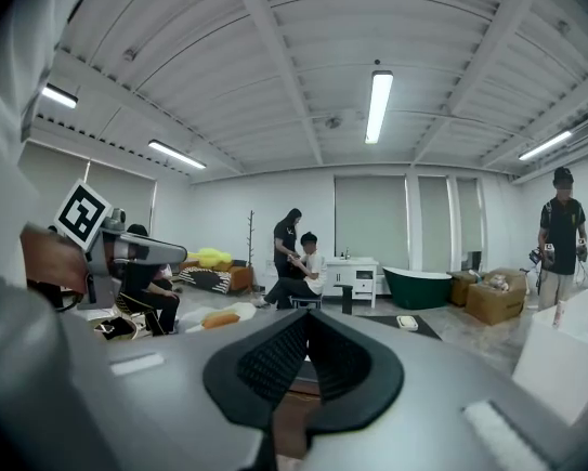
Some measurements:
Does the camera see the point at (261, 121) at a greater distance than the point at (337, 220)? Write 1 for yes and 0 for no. 0
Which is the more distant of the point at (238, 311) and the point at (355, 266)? the point at (355, 266)
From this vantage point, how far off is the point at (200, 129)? 2.20 meters
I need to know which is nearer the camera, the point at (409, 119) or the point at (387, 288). the point at (409, 119)
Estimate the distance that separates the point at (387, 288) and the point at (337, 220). 1.68 meters
